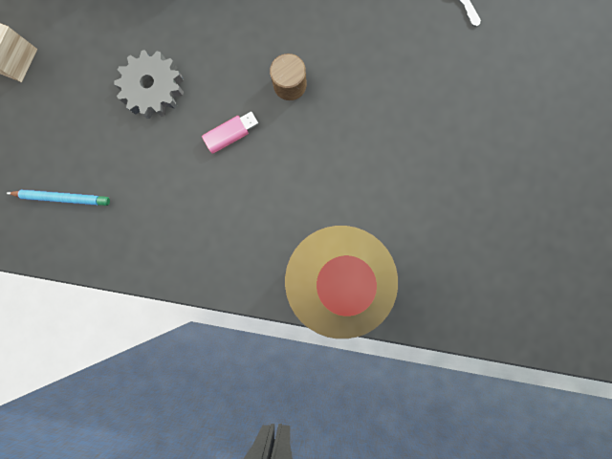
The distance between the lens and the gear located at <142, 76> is 35.5 cm.
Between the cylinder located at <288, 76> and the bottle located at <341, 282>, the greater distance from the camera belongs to the cylinder.
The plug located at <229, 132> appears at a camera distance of 34.9 cm.
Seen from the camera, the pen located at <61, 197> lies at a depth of 35.2 cm.
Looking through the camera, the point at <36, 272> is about 35.4 cm away.
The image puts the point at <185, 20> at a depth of 37.1 cm.
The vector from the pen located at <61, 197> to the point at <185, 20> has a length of 20.0 cm.
